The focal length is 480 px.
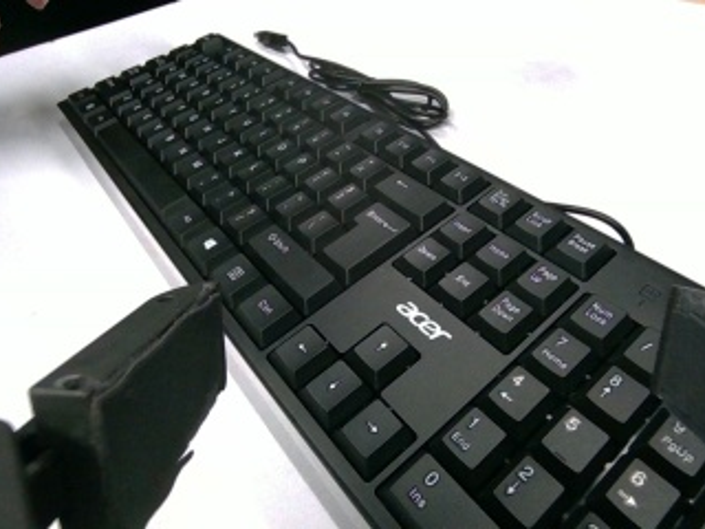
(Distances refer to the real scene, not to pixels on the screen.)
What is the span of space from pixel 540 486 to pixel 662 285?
0.08 metres

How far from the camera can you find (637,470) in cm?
11.7

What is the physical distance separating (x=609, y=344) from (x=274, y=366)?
0.11m

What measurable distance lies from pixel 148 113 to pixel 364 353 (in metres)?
0.23

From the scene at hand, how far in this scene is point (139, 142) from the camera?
29.1 centimetres

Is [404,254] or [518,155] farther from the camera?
[518,155]

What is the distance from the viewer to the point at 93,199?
282 millimetres

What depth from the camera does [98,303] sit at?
0.22 metres

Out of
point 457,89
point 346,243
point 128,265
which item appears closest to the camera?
point 346,243

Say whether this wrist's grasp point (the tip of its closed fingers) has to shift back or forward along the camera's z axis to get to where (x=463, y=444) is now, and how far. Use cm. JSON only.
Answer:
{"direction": "forward", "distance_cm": 2.0}

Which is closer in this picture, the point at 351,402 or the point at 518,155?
the point at 351,402

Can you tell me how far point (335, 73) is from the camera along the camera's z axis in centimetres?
33.1

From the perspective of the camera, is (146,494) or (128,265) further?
(128,265)

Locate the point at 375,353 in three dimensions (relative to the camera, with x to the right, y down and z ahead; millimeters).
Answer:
(8, 29, 156)

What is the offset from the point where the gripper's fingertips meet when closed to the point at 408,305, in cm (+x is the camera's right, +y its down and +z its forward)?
(0.3, 0.8, 5.8)

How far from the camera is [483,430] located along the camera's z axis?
5.20 inches

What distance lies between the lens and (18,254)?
0.26 meters

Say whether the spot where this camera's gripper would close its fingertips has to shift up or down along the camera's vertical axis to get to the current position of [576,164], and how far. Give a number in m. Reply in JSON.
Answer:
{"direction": "up", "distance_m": 0.056}

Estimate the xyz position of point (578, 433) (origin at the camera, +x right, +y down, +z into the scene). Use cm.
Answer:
(6.2, 4.6, 12.6)

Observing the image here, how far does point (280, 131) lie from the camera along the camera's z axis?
264mm

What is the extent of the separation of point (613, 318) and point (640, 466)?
0.148ft

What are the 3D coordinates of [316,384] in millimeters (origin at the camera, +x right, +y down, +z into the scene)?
(-11, 38, 153)

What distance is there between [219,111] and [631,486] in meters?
0.27

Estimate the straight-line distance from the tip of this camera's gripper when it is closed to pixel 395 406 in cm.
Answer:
5.0

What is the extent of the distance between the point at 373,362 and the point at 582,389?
63 mm

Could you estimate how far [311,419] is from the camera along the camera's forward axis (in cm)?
14.9

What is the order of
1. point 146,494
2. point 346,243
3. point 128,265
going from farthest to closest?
point 128,265, point 346,243, point 146,494
